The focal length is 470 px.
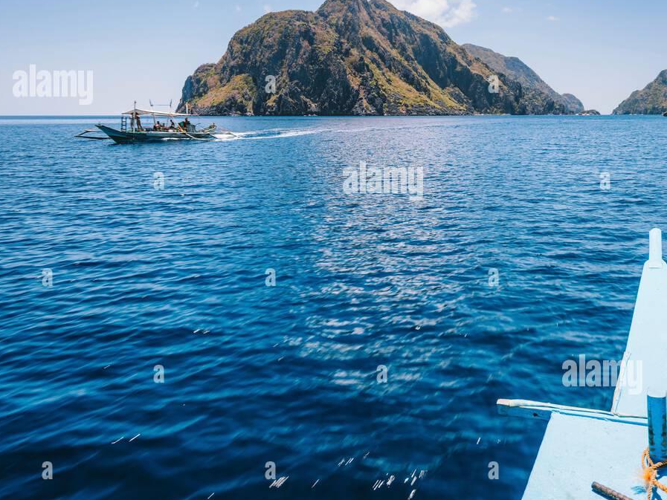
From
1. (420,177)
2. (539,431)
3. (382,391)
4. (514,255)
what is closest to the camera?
(539,431)

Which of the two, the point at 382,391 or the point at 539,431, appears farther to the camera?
the point at 382,391

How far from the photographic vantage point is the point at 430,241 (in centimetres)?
2434

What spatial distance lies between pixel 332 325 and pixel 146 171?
50.2 meters

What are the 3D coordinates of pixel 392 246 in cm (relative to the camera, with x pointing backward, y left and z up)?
(-2364, -303, 21)

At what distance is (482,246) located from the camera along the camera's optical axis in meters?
23.2

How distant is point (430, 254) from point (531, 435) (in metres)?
13.0

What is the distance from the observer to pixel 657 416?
21.3 ft

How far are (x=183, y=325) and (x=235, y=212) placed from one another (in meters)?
18.9

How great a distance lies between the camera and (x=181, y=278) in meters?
20.4

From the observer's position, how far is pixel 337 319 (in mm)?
15935

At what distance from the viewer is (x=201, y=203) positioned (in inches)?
1478

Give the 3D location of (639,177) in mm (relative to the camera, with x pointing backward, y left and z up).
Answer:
(-44061, -30638, 7156)

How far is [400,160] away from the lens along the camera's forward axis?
6647cm

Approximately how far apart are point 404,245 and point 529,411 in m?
15.2

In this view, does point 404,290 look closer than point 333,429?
No

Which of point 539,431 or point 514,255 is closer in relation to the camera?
point 539,431

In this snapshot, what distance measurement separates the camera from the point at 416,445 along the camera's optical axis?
9.67 meters

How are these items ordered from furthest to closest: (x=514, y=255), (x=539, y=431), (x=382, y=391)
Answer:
(x=514, y=255) > (x=382, y=391) > (x=539, y=431)

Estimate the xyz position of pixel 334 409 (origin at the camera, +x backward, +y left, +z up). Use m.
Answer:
(-11.08, -0.08, -3.60)

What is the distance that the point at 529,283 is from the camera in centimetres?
1799

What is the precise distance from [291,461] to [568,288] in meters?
12.7

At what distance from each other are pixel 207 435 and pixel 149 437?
119cm
